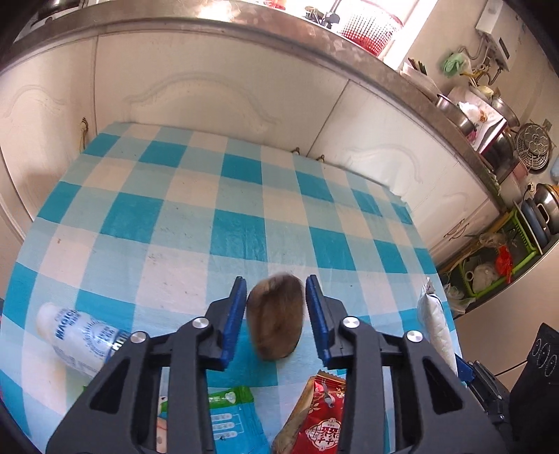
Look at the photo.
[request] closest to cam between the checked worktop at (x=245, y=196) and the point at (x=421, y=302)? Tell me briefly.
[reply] The point at (x=421, y=302), it seems.
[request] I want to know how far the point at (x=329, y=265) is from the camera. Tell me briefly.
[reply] Around 9.0 inches.
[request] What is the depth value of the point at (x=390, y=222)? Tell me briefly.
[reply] Roughly 13.6 inches from the viewpoint.
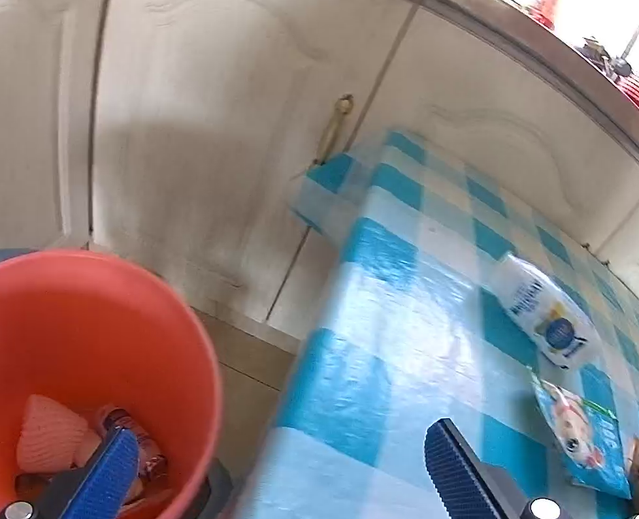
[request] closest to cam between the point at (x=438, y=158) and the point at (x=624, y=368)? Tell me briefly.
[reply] The point at (x=624, y=368), it seems.
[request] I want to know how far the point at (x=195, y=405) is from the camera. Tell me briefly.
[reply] Around 10.2 inches.
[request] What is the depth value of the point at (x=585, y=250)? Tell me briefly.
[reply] Roughly 19.8 inches from the viewpoint.
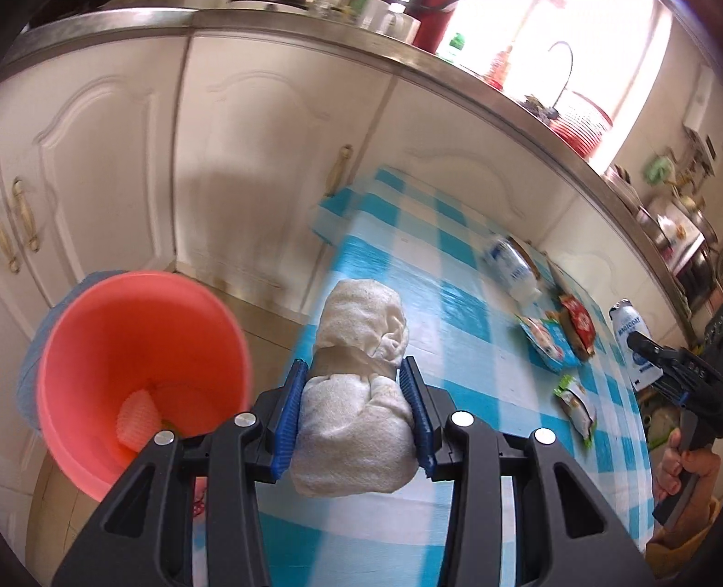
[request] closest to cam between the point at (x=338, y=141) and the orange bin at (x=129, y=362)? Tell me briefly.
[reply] The orange bin at (x=129, y=362), it seems.
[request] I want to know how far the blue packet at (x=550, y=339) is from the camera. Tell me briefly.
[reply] Around 10.2 inches.
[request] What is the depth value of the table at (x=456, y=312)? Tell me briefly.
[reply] Roughly 9.6 inches from the viewpoint.
